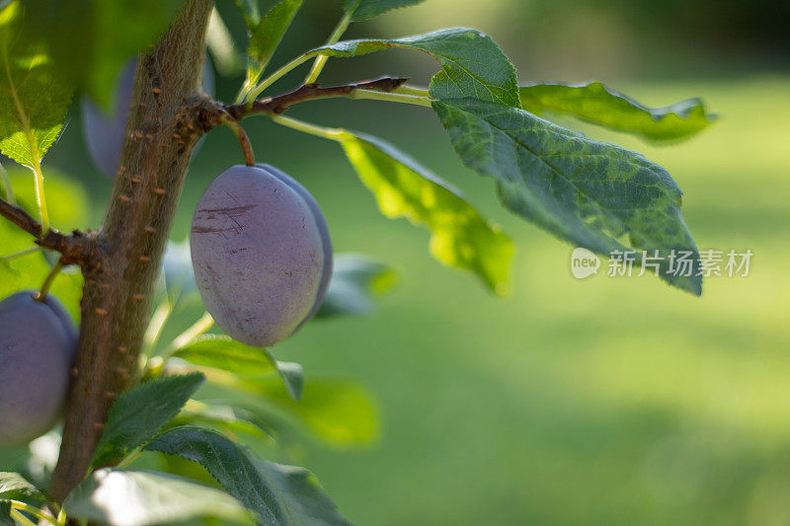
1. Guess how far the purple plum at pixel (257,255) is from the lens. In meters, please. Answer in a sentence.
The z-distance from the camera to the purple plum at pixel (257,255) is 0.311 meters.
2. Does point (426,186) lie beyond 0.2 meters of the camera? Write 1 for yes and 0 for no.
1
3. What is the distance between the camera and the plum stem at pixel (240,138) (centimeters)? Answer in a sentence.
Looking through the camera, the plum stem at pixel (240,138) is about 30.5 centimeters away.
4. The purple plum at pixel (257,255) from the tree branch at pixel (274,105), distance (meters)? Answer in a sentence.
The tree branch at pixel (274,105) lies at a distance from the purple plum at pixel (257,255) of about 0.038 meters.
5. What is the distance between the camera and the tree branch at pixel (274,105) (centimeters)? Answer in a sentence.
The tree branch at pixel (274,105) is at a depth of 30.2 centimeters.
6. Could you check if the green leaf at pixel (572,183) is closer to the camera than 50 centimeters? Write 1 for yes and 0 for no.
1
